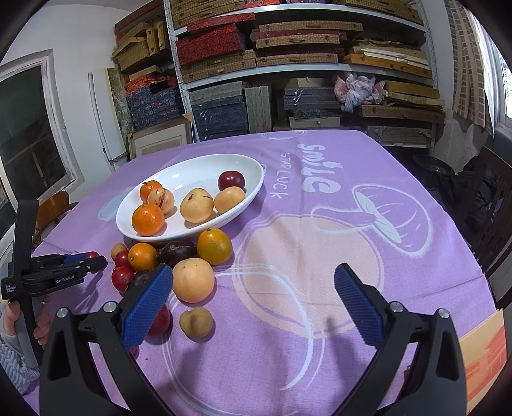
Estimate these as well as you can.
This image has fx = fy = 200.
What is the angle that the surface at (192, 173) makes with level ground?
29°
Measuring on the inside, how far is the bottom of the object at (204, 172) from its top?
3 centimeters
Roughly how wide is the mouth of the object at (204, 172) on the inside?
25 centimeters
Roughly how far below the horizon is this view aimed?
35°
